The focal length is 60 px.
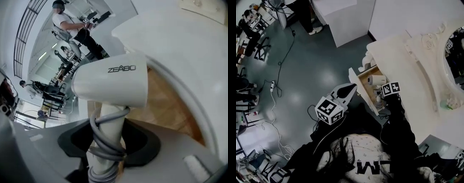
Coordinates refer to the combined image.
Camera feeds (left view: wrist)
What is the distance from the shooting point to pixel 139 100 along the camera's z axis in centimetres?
6.9

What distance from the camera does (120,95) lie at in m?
0.073

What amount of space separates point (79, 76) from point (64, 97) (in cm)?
380.1

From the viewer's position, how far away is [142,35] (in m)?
0.101

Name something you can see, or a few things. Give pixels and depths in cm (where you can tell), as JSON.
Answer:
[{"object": "dryer", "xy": [113, 82], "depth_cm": 7.2}, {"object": "grey rubber cord", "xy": [102, 148]}]

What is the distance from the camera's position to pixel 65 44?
2.648 metres

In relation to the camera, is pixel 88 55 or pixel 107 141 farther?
pixel 88 55

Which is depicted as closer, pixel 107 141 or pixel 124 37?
pixel 107 141

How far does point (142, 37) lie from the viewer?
0.100 m

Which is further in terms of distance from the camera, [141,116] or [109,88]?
[141,116]

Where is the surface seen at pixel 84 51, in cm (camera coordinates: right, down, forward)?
(-126.9, -168.2, 224.4)

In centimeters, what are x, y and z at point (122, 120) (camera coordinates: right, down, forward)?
(1.3, 4.0, 8.6)

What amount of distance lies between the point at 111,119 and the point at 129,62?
73mm

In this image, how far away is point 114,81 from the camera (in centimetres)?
7.1

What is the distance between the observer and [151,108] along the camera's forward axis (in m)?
0.161

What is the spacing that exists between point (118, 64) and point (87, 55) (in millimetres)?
2722

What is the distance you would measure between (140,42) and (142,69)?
0.269 feet

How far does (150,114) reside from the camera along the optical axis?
15.8 cm
